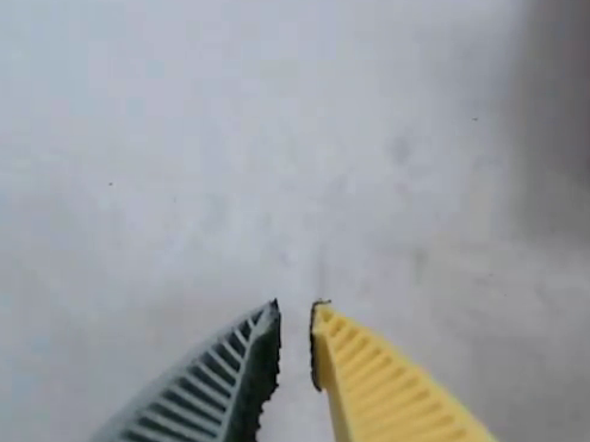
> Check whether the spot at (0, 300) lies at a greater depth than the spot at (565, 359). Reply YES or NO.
YES
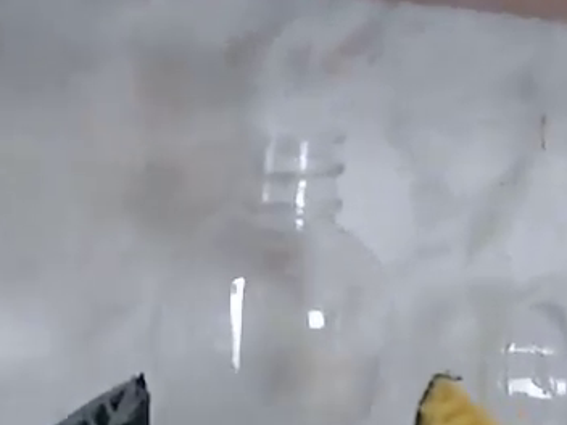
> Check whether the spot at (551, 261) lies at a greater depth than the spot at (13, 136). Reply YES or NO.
YES
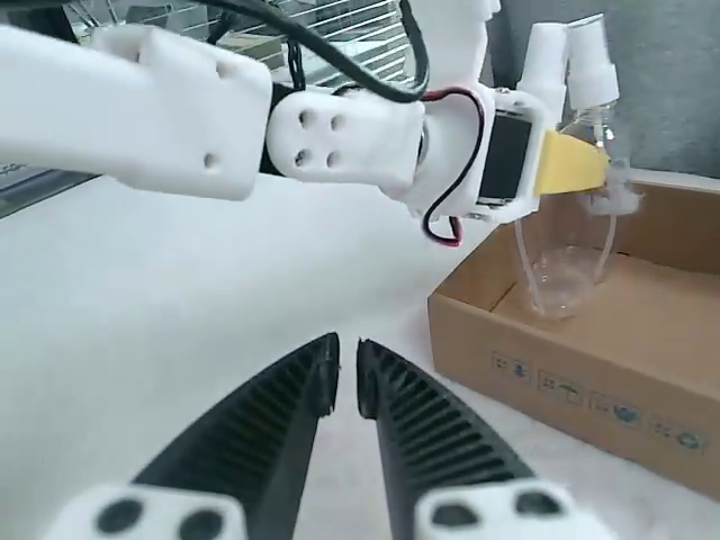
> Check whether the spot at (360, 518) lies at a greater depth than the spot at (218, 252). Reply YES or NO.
NO
